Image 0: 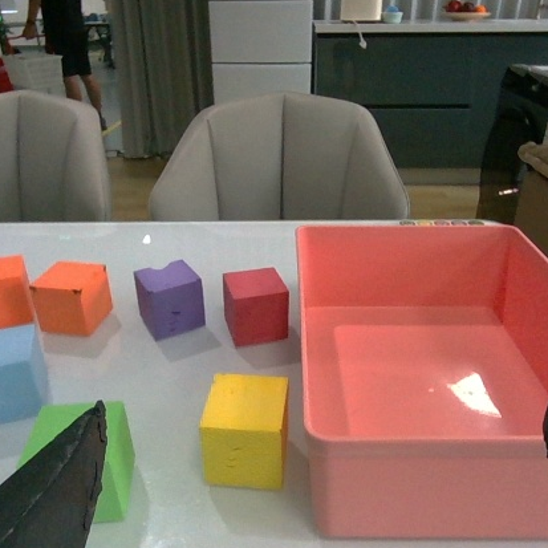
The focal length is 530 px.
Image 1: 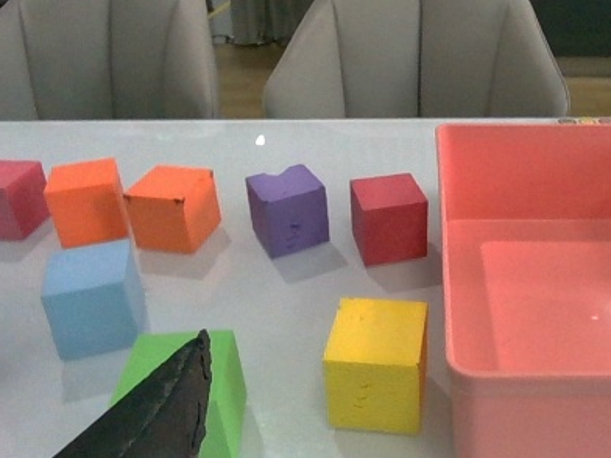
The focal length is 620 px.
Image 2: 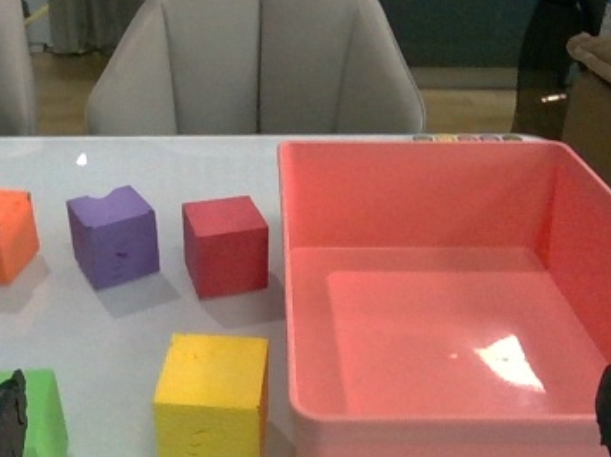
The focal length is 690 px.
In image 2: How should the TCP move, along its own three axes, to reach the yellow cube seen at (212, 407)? 0.017 meters left, then 0.200 meters down, then 0.201 meters forward.
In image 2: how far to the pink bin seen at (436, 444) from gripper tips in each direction 0.086 meters right, then 0.169 meters down, then 0.147 meters forward.
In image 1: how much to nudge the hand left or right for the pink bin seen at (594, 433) 0.099 meters right.
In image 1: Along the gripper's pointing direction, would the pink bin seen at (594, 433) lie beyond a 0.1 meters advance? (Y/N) Y.
